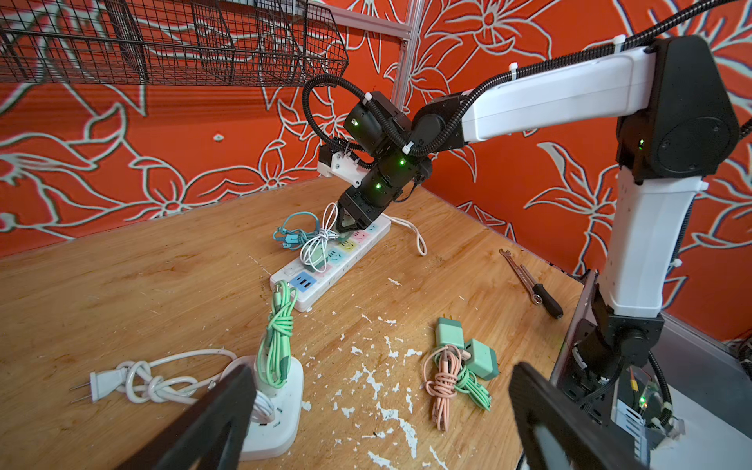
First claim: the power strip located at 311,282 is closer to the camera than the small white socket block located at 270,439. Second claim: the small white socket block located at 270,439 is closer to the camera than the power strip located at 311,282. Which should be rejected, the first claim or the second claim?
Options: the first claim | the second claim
the first claim
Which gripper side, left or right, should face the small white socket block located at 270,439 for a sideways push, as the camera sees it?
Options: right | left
left
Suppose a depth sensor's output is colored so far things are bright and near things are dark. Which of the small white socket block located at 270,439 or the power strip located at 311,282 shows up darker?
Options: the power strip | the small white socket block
the small white socket block
